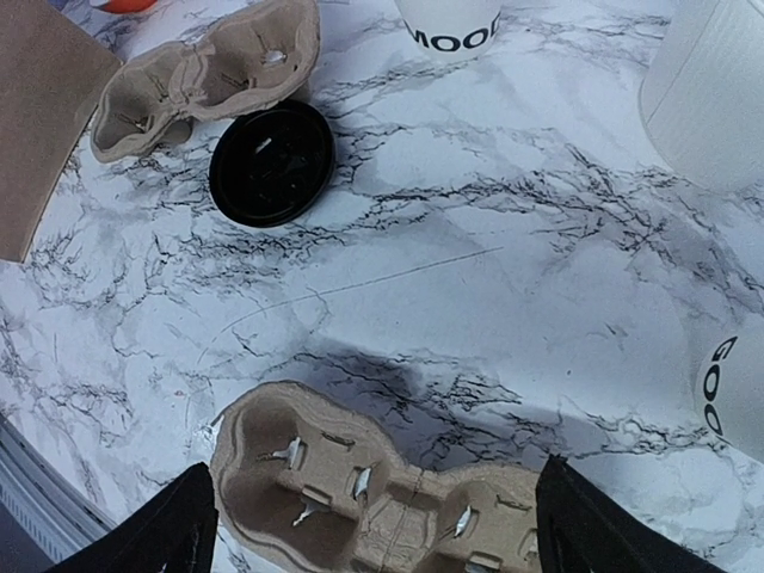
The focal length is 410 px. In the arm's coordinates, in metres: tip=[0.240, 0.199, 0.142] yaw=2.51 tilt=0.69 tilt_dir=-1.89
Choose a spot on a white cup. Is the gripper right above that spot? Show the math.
White cup: at (455, 30)
Where the gripper would land: (433, 420)
Gap right in the picture ≈ 0.032 m
Gap up in the picture ≈ 0.229 m
Picture right, in the arm's axes = (cos(yaw), sin(yaw)) = (cos(2.51), sin(2.51)) = (-0.807, 0.590)
Picture up, in the arm's axes = (-sin(yaw), cos(yaw)) = (-0.590, -0.807)
Move = gap right · picture right + gap up · picture up = 0.032 · (-0.807, 0.590) + 0.229 · (-0.590, -0.807) = (-0.161, -0.166) m
Target = tip + move = (0.240, 0.199) + (-0.161, -0.166) = (0.079, 0.033) m
Distance to move = √((-0.161)² + (-0.166)²) = 0.231 m
Lined up (within 0.02 m)? 0.231 ≥ 0.02, so no
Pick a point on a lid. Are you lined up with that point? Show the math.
Lid: at (271, 166)
Where the gripper would land: (433, 420)
Gap right in the picture ≈ -0.102 m
Gap up in the picture ≈ 0.165 m
Picture right, in the arm's axes = (cos(yaw), sin(yaw)) = (cos(2.51), sin(2.51)) = (-0.807, 0.590)
Picture up, in the arm's axes = (-sin(yaw), cos(yaw)) = (-0.590, -0.807)
Move = gap right · picture right + gap up · picture up = -0.102 · (-0.807, 0.590) + 0.165 · (-0.590, -0.807) = (-0.015, -0.193) m
Target = tip + move = (0.240, 0.199) + (-0.015, -0.193) = (0.225, 0.006) m
Distance to move = √((-0.015)² + (-0.193)²) = 0.194 m
Lined up (within 0.02 m)? 0.194 ≥ 0.02, so no
